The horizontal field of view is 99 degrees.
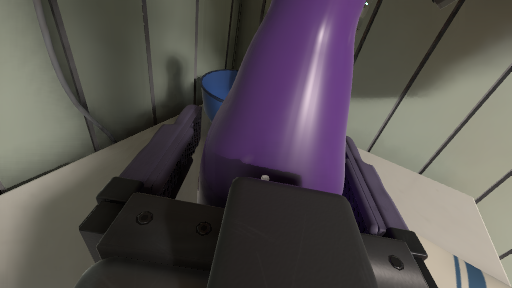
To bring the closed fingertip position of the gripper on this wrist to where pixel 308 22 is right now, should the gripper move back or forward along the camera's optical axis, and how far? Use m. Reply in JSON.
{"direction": "back", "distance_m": 0.093}

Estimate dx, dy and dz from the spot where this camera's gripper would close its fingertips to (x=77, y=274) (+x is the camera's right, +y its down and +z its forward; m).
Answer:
(-0.166, 0.121, 0.036)

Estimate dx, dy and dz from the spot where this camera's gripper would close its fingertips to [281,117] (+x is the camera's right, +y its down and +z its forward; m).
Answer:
(0.000, -0.003, -0.087)

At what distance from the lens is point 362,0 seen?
66mm

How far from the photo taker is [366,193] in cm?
10.8

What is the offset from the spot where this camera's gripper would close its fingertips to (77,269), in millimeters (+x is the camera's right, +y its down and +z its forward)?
(-169, 118, 39)

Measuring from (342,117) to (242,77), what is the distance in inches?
1.52

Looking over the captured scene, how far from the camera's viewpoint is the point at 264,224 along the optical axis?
4.6 cm

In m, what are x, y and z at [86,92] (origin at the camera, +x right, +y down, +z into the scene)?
(-0.233, -0.071, 0.301)

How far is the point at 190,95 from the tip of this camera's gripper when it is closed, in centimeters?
38.1

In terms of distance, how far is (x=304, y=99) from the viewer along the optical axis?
0.070 metres

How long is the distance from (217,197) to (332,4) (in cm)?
7.3

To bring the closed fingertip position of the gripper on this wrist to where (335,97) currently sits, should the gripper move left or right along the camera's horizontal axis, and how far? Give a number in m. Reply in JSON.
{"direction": "right", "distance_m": 0.019}

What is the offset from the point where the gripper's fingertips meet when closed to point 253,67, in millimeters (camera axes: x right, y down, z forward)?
(-9, -21, -83)

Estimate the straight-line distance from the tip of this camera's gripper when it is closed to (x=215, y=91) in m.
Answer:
0.328

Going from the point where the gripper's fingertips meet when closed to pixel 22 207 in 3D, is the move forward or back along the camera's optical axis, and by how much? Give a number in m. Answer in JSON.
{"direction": "forward", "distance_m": 0.074}

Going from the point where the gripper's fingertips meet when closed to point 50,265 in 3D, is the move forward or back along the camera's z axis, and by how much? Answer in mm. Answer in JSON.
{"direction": "forward", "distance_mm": 37}

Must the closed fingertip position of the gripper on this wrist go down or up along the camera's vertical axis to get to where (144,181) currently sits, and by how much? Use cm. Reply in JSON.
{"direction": "down", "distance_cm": 2.0}

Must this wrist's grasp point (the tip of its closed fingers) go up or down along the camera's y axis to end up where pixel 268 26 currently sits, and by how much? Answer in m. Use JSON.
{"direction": "up", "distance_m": 0.034}

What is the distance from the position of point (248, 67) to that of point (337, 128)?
0.038m
